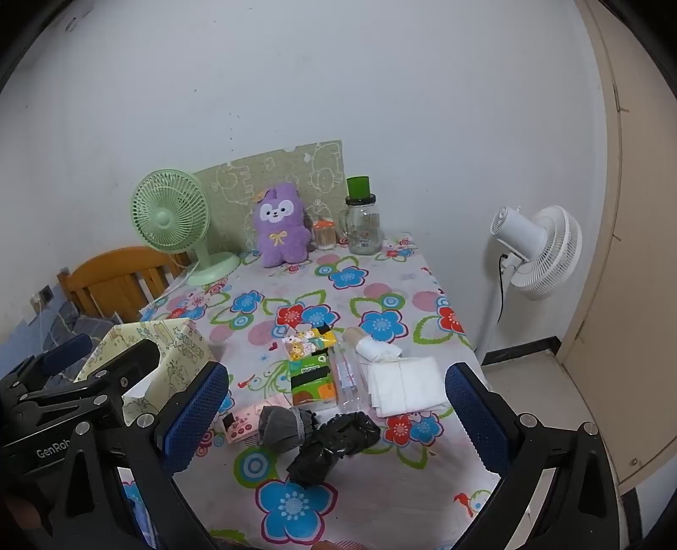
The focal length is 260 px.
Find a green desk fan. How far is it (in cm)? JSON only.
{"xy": [170, 209], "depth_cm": 47.6}
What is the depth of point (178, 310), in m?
0.538
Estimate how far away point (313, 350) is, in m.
0.352
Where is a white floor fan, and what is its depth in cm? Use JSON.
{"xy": [546, 243], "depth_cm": 51.7}
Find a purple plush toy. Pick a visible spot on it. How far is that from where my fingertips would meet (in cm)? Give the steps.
Where the fingertips would meet: at (338, 361), depth ≈ 12.9 cm
Purple plush toy: at (283, 241), depth ≈ 61.9 cm
Ahead = object depth - fingertip depth = 61.9 - 12.9 = 49.0 cm
Right of the fingertips ≈ -13.0 cm
Down from the fingertips ≈ -15.3 cm
Straight-line distance = √(ahead² + right² + down²) = √(49.0² + (-13.0)² + (-15.3)²) = 53.0 cm
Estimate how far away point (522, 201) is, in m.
0.663
